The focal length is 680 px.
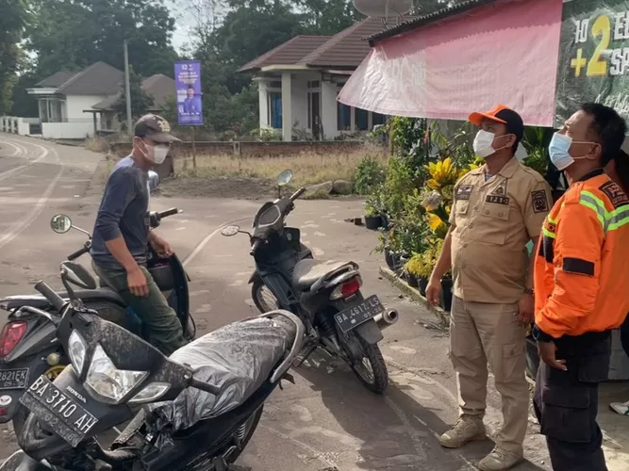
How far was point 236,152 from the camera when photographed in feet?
79.2

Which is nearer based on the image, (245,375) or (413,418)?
(245,375)

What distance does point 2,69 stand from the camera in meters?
31.2

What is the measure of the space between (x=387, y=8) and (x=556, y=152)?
259 inches

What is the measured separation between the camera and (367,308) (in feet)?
14.9

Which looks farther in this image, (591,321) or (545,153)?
(545,153)

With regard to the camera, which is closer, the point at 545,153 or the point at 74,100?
the point at 545,153

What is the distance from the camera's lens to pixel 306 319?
16.2 ft

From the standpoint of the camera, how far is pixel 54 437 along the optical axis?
2485 millimetres

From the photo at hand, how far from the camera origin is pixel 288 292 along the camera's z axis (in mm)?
5364

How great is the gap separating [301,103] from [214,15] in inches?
864

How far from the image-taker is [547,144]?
5402 mm

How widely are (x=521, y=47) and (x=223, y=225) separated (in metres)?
8.22

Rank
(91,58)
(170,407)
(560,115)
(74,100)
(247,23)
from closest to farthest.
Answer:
(170,407) → (560,115) → (247,23) → (74,100) → (91,58)

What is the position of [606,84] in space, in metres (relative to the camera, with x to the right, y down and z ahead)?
(1.64, -0.85, 3.84)

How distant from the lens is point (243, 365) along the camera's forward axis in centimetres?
311

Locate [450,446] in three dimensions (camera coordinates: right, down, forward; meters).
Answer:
(0.79, 1.23, 3.94)

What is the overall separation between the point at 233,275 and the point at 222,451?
5196 millimetres

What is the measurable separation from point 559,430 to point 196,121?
724 inches

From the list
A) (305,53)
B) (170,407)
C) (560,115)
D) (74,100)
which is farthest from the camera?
(74,100)

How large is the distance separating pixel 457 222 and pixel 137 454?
6.95ft

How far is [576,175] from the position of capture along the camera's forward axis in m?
3.06

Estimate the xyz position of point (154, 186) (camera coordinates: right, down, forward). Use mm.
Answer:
(-1163, -359, 4880)
